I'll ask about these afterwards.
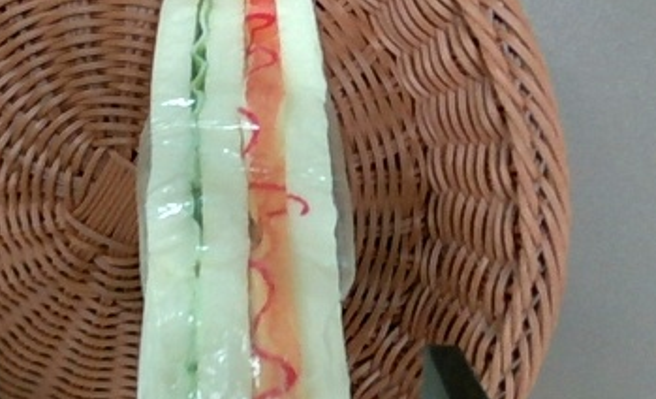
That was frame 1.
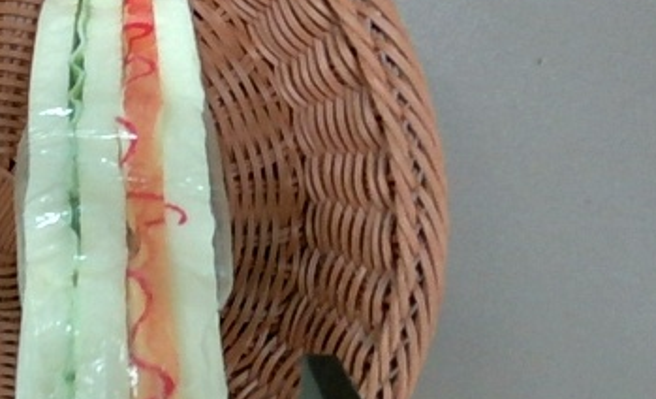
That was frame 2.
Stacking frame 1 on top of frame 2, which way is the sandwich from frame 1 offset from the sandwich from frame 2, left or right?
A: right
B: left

A

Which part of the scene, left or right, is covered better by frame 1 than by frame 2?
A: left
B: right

A

